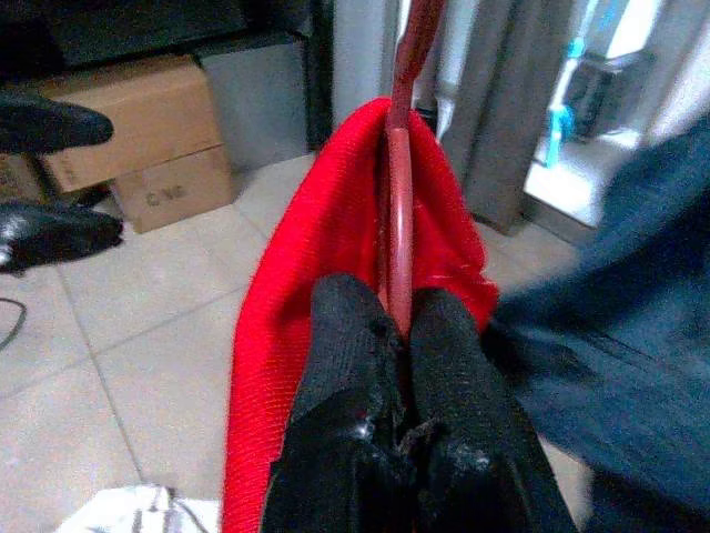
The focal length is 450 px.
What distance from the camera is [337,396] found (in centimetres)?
6.2

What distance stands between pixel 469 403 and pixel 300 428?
0.02 meters

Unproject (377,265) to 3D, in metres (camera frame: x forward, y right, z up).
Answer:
(0.123, 0.006, -0.001)

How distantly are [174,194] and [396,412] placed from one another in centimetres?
135.2

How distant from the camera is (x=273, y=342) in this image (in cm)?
9.5

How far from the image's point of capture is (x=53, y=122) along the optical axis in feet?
0.70

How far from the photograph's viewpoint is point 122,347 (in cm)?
101.8

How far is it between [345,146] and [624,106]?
1.21m

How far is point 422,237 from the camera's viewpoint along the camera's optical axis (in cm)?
13.2

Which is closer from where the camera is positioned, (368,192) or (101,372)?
(368,192)

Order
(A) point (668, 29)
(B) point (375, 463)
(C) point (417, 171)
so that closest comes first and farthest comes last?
(B) point (375, 463) < (C) point (417, 171) < (A) point (668, 29)

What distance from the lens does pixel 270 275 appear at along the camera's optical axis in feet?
0.34

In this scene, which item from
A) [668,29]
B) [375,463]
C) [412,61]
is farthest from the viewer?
[668,29]

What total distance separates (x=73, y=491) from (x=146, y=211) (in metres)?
0.73

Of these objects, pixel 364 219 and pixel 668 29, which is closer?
pixel 364 219

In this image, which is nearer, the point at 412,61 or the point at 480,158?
the point at 412,61

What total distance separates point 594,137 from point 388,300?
1258 millimetres

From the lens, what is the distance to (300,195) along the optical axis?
0.364ft

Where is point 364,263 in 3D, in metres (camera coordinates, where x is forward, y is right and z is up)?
(0.121, 0.003, 0.000)

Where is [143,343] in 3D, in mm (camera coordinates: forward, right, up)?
(1025, -477, -185)

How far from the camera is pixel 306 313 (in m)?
0.10

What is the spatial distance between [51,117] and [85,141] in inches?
0.68

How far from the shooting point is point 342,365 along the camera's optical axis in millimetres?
67
